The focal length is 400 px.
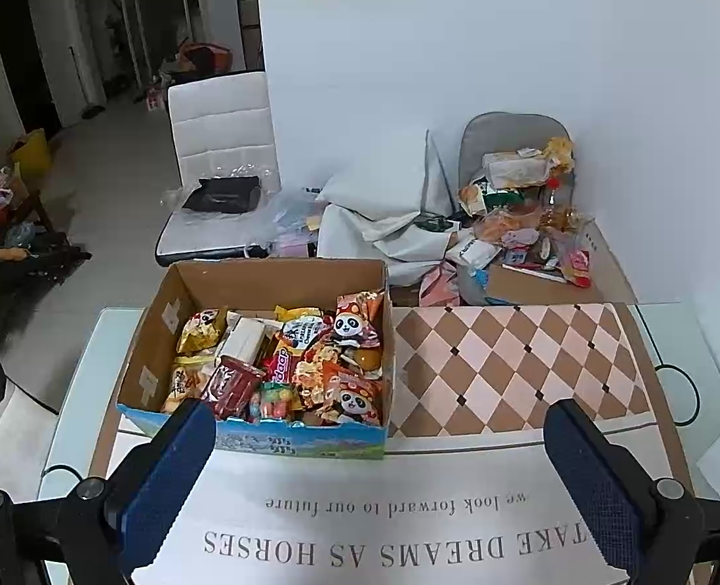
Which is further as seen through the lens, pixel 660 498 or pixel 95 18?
pixel 95 18

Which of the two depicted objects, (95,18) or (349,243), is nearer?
(349,243)

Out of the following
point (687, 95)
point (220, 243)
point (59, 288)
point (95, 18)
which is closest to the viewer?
point (687, 95)

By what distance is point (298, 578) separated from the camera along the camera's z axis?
0.354 meters

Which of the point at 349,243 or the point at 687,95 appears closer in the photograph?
the point at 687,95

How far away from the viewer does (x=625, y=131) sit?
0.805 meters

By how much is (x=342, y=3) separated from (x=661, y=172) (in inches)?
34.47

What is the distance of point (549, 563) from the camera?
348 mm

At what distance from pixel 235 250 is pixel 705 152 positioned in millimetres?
1230

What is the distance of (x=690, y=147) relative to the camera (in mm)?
582

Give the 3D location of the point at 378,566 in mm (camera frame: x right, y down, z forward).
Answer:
(16, 297, 364)

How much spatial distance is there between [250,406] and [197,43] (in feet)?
12.272

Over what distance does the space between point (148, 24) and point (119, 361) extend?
3963 mm

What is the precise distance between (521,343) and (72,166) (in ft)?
11.206

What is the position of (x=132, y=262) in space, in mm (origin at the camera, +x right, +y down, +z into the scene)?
(-1115, -144, 1751)

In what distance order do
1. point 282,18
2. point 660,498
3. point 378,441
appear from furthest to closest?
point 282,18 → point 378,441 → point 660,498

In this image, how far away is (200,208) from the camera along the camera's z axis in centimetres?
130.4

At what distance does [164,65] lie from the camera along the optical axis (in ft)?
10.030

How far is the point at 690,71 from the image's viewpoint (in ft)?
1.675

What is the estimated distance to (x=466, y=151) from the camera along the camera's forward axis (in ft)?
3.606

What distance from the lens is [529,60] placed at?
904mm

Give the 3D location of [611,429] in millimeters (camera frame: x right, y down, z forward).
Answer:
(341, 191, 452)

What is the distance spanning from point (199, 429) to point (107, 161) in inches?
127.47
